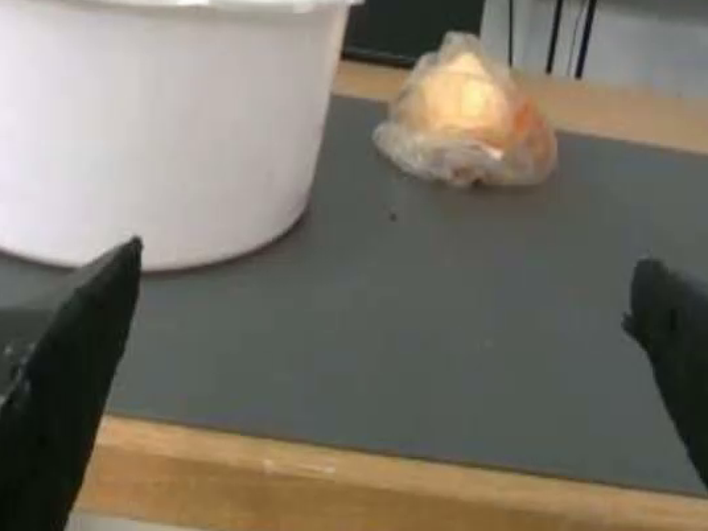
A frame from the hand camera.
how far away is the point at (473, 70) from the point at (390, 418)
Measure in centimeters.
24.3 cm
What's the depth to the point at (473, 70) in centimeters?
42.0 cm
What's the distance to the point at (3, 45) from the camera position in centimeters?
22.4 cm
